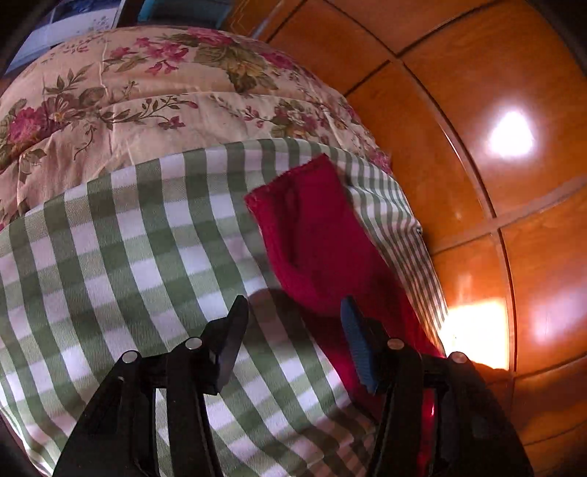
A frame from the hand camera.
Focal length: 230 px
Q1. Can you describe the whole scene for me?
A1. A gripper with two fingers is held over a bed-like surface spread with patterned fabric. A plain dark red cloth lies across the fabric near the fingers. Shiny brown panels run along one side and reflect bright light.

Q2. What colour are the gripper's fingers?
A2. Black

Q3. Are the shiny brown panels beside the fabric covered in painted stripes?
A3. No, the panels are plain and glossy, with dark lines only where they are divided.

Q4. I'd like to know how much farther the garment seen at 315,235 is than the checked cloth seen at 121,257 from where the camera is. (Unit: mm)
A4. Approx. 74 millimetres.

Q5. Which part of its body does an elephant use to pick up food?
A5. An elephant uses its trunk to pick up food.

